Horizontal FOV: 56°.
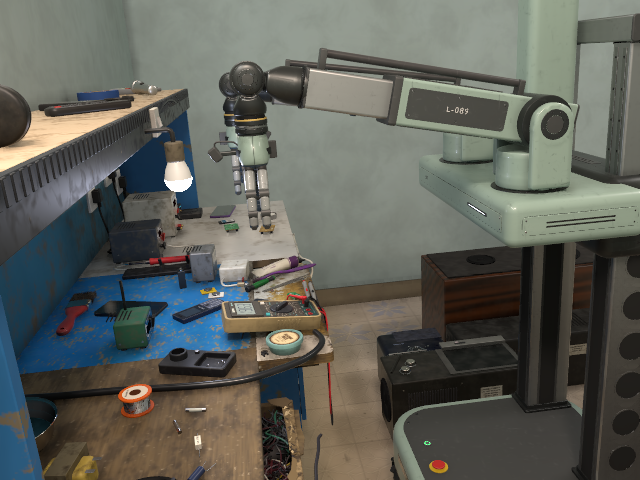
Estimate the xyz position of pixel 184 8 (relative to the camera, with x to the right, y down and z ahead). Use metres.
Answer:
(-0.614, -1.050, 2.712)

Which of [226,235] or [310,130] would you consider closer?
[226,235]

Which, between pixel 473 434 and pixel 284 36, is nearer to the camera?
pixel 473 434

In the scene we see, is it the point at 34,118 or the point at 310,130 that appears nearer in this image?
the point at 34,118

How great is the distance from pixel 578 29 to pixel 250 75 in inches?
29.05

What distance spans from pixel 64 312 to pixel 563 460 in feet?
4.186

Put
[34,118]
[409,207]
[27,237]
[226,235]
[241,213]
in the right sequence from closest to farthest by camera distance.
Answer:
[27,237], [34,118], [226,235], [241,213], [409,207]

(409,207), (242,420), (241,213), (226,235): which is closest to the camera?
(242,420)

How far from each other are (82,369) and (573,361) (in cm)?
184.2

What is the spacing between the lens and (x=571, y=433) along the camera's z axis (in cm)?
162.3

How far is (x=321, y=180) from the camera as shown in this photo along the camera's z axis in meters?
3.015

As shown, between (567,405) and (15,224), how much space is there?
163.9 cm

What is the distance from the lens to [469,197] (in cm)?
126.8

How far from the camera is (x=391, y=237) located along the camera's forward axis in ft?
10.325

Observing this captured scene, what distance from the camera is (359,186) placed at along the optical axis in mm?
3047

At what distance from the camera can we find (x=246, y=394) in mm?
980

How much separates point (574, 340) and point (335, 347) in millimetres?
1023

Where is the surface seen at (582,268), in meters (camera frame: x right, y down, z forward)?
(1.065, 0.116, 2.427)

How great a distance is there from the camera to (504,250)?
2648mm

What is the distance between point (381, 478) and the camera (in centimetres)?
188.4

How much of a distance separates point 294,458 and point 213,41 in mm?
2286

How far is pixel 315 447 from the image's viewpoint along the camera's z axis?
2055 mm

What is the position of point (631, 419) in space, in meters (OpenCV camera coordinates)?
(0.705, 0.406, 1.353)
